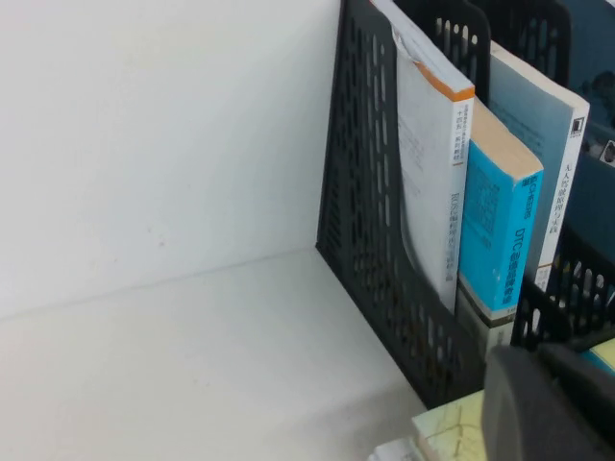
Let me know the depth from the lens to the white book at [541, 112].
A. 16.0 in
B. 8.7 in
A.

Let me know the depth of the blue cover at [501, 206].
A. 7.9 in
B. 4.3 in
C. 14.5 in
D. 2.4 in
C.

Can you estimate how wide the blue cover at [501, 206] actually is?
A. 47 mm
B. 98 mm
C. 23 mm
A.

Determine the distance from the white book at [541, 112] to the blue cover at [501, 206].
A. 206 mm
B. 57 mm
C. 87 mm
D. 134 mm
C.

